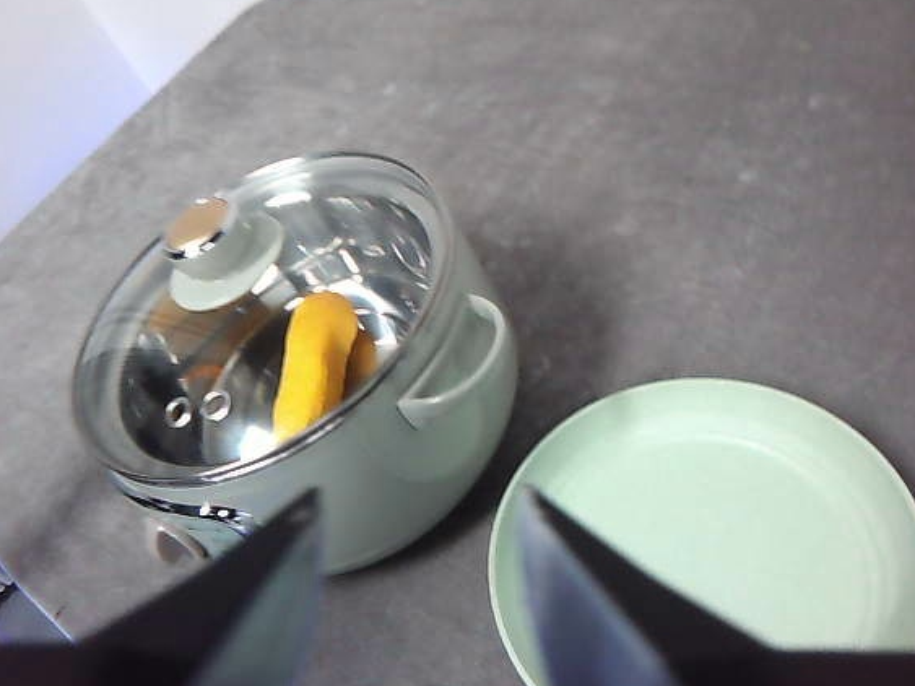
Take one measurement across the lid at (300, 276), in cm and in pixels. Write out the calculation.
Physical size ≈ 24.1 cm
Edge pixels: (111, 466), (407, 170)
Size in pixels = √((407 - 111)² + (466 - 170)²) = 419 px
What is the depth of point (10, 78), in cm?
123.7
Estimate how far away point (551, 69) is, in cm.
69.2
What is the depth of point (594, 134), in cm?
60.9
